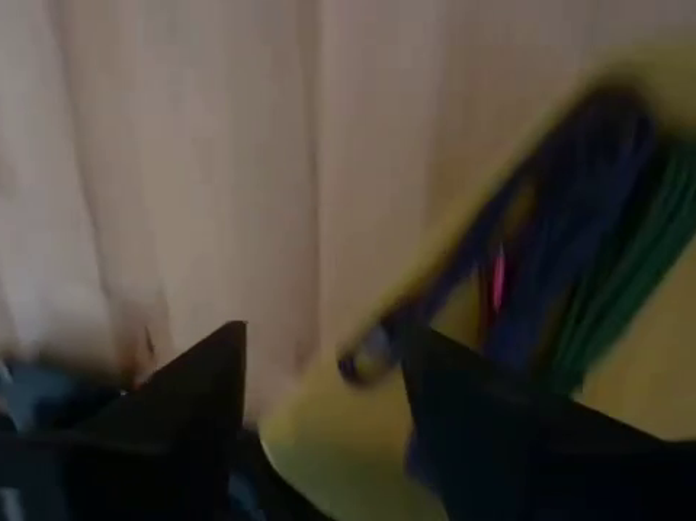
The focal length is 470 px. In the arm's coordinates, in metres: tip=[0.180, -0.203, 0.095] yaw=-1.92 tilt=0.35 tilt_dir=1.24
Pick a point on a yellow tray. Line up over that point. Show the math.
Yellow tray: at (690, 360)
Spot straight below the gripper: (400, 222)
Error right in the image ≈ 0.121 m
Error up in the image ≈ -0.048 m
Image right, in the arm's axes = (cos(yaw), sin(yaw)) = (cos(-1.92), sin(-1.92)) = (-0.342, -0.940)
Image up, in the arm's axes = (-sin(yaw), cos(yaw)) = (0.940, -0.342)
Move = error right × image right + error up × image up = 0.121 × (-0.342, -0.940) + (-0.048) × (0.940, -0.342) = (-0.087, -0.097) m
New position = tip + move = (0.180, -0.203) + (-0.087, -0.097) = (0.093, -0.300) m
Length of the move = √((-0.087)² + (-0.097)²) = 0.130 m
Lined up before the move (within 0.02 m)? 0.130 ≥ 0.02, so no
